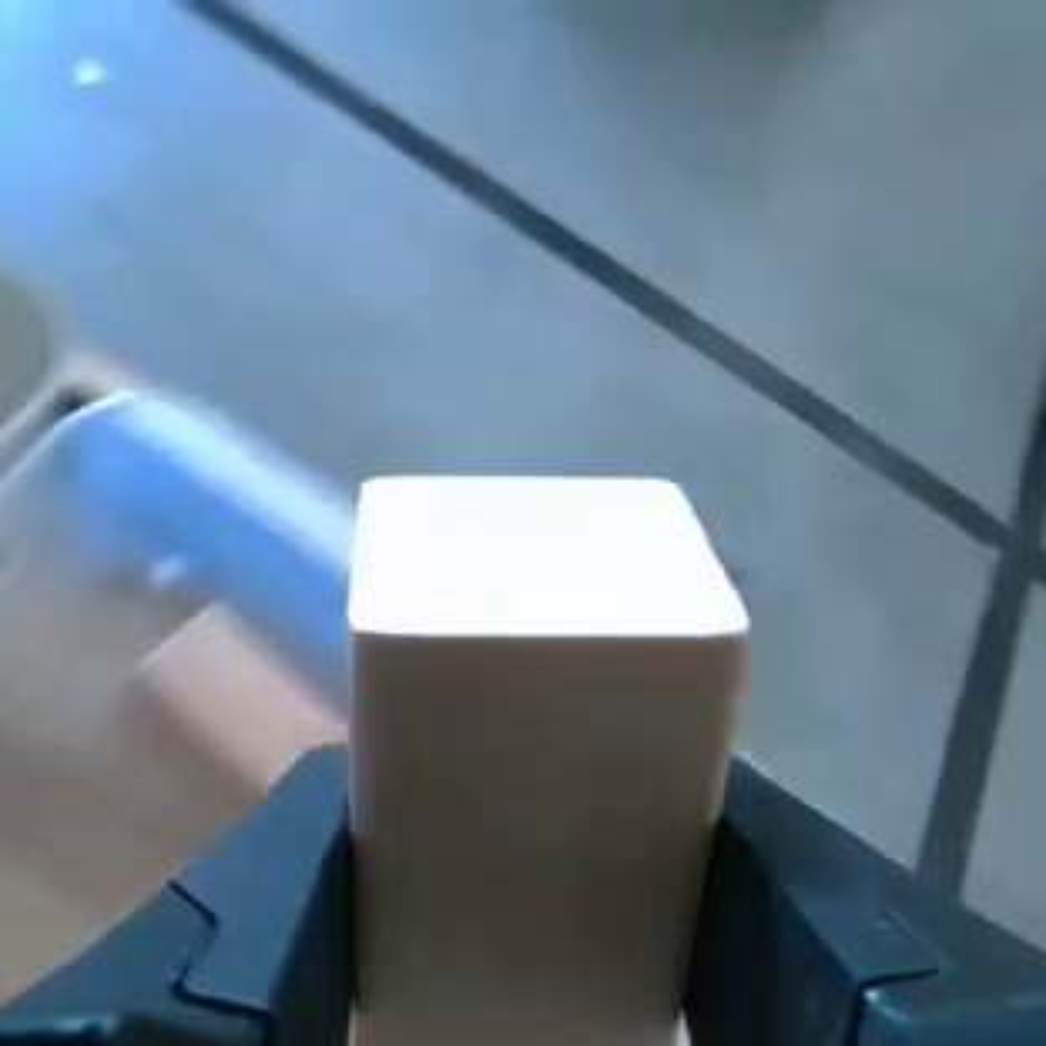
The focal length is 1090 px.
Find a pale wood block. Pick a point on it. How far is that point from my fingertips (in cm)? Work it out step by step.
Where the fingertips would meet: at (500, 793), depth ≈ 10.9 cm
Pale wood block: at (544, 725), depth ≈ 8.2 cm
Forward = object depth - fingertip depth = 8.2 - 10.9 = -2.7 cm
Right of the fingertips ≈ 0.1 cm
Down from the fingertips ≈ -1.0 cm
Straight-line distance = sqrt(forward^2 + right^2 + down^2) = sqrt((-2.7)^2 + 0.1^2 + (-1.0)^2) = 2.9 cm
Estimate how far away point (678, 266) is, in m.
1.86
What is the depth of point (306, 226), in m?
1.61
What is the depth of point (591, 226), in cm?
182.6
